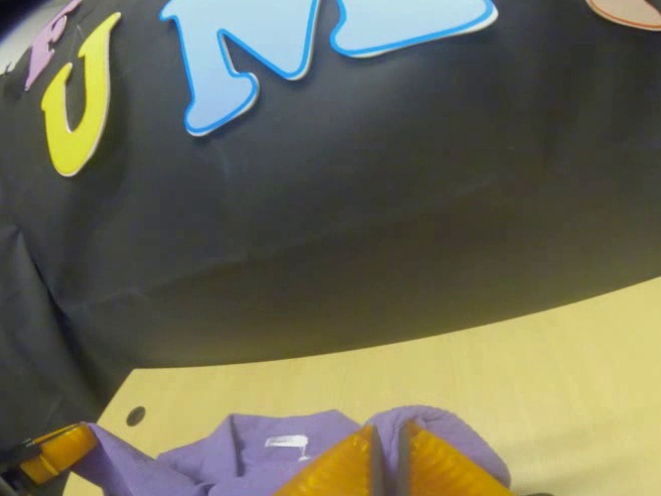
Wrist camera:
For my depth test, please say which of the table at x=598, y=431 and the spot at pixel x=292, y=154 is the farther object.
The more distant is the spot at pixel x=292, y=154.
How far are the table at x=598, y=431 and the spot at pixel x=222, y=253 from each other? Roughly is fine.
About 48 centimeters, straight-line.
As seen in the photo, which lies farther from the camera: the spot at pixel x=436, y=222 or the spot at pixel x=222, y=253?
The spot at pixel x=222, y=253 sits farther back.
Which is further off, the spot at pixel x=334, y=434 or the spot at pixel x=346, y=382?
It would be the spot at pixel x=346, y=382.
